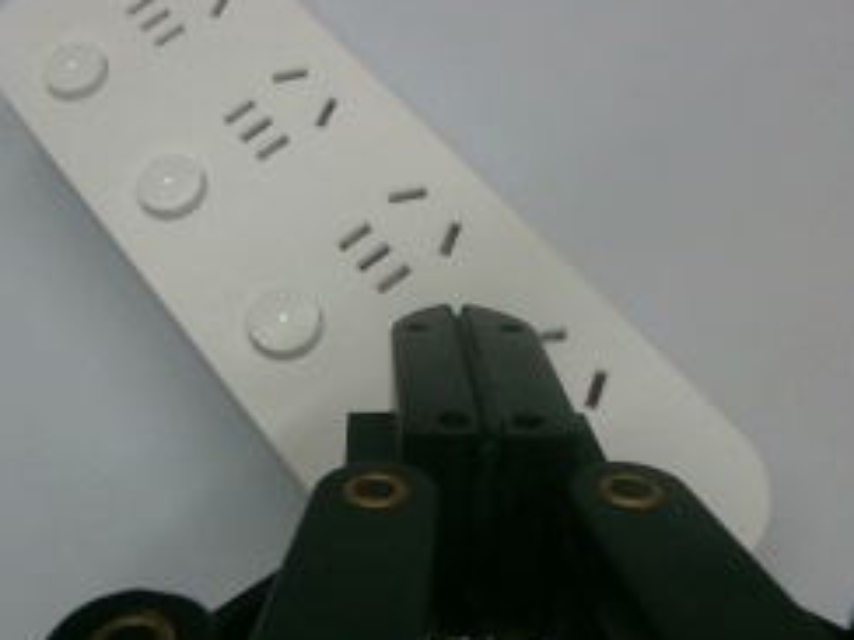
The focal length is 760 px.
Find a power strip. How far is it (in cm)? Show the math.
Position in the image: (302, 222)
Edges: (247, 407), (475, 175)
Size in pixels = √((475 - 247)² + (407 - 175)²) = 325 px
Real size ≈ 6.7 cm
Depth = focal length · real size / size in pixels = 760 · 6.7 / 325 = 15.7 cm
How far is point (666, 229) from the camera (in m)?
0.185
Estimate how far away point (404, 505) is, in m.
0.076
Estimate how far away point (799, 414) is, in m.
0.167
